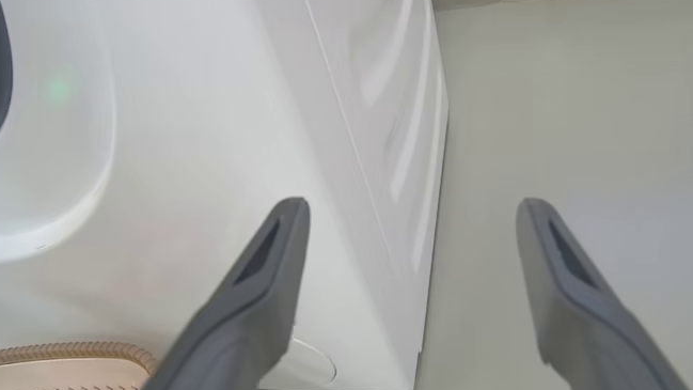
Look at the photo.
Between the big white front-loading washing machine at <194, 12> and point <383, 376>, the nearer to the camera turns out to be the big white front-loading washing machine at <194, 12>.
Looking at point <628, 26> and point <317, 388>, what sits nearer the lens is point <317, 388>.
Checking point <661, 176> against point <87, 324>, the farther from the camera turns out to be point <661, 176>.
A straight line from point <87, 324> to the big white front-loading washing machine at <194, 12> would be 0.31 m long.
The camera sees point <200, 145> at a depth of 0.25 m.
The camera is separated from point <288, 50> by 0.22 m.
